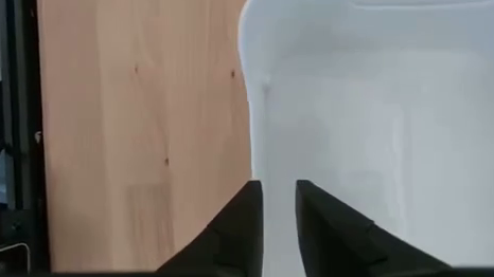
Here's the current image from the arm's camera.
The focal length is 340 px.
Operator: In the wrist cam, what up/down offset separates the end effector's pointing axis from the top white basket @ [406, 108]?
Robot: up: 2mm
Operator: Along the approach axis only, how far from the fingertips to the top white basket @ [406, 108]?
1. 466mm
2. 103mm
3. 219mm
Robot: 2.
Operator: The top white basket @ [406, 108] is on the left or the right of the end effector?
1. left
2. right
Robot: 2.
